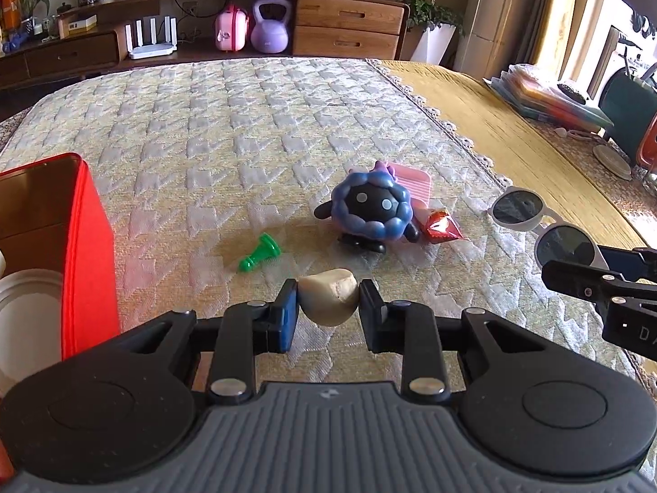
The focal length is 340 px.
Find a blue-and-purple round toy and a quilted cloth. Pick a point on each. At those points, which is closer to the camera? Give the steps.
Blue-and-purple round toy: at (371, 208), depth ≈ 19.1 cm
Quilted cloth: at (205, 157), depth ≈ 27.2 cm
Compare the depths: 19.1 < 27.2
Closer: blue-and-purple round toy
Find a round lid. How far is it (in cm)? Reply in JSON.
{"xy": [604, 153], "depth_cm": 41.1}
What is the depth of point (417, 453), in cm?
4.1
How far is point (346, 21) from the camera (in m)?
1.369
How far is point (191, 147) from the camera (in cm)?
28.1
